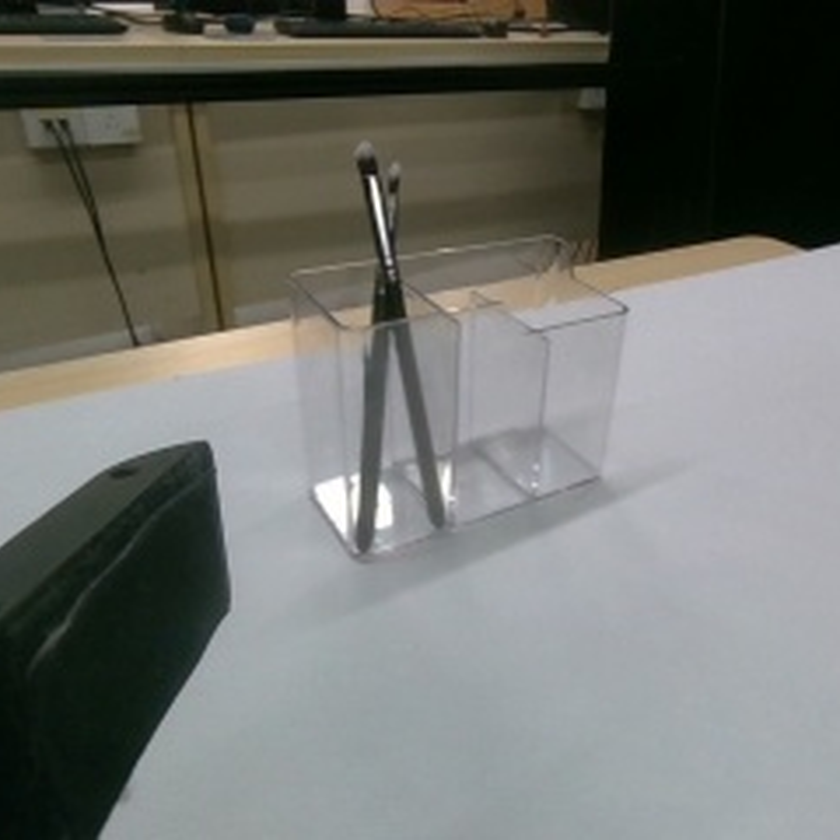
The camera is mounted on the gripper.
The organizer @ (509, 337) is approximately 13.3cm in width.
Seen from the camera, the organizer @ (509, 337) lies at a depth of 28.6cm.
